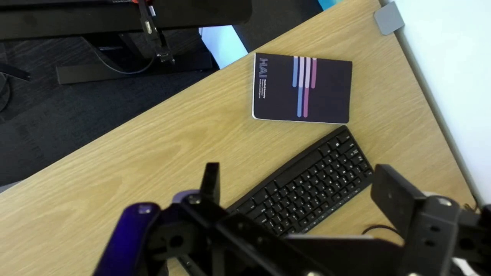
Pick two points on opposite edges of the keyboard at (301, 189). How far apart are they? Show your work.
Real size ≈ 14.6 cm
Opposite edges: (284, 165), (324, 219)
Size in the image = sqrt((324 - 284)^2 + (219 - 165)^2) = 67 px
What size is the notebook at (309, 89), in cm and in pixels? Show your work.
Real size ≈ 20.4 cm
Opposite edges: (253, 85), (349, 92)
Size in the image = sqrt((349 - 253)^2 + (92 - 85)^2) = 96 px
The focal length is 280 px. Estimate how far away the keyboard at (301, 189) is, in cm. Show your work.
Depth = focal length * real size / size in the image = 280 * 14.6 / 67 = 61.0 cm
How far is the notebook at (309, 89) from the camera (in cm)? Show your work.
Depth = focal length * real size / size in the image = 280 * 20.4 / 96 = 59.5 cm
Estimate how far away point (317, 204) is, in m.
0.588
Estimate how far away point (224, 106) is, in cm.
55.5
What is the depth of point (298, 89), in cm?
56.4
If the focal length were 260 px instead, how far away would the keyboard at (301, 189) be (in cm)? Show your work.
Depth = focal length * real size / size in the image = 260 * 14.6 / 67 = 56.7 cm
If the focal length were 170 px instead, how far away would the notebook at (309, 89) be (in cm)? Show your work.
Depth = focal length * real size / size in the image = 170 * 20.4 / 96 = 36.1 cm
